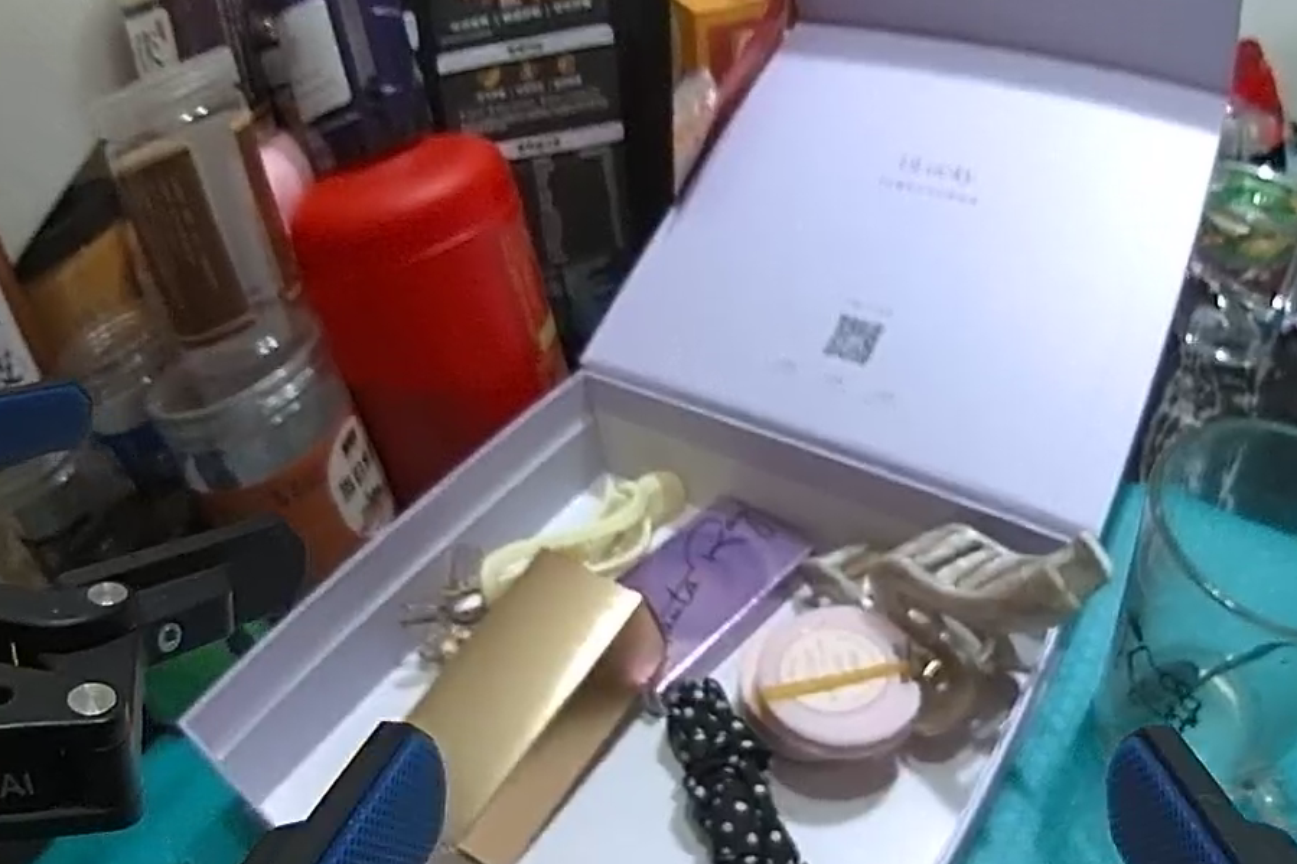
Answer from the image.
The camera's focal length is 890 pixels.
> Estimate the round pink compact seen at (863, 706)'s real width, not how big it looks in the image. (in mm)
52 millimeters, roughly.
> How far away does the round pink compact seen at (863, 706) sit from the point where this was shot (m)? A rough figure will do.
Looks like 0.26 meters.
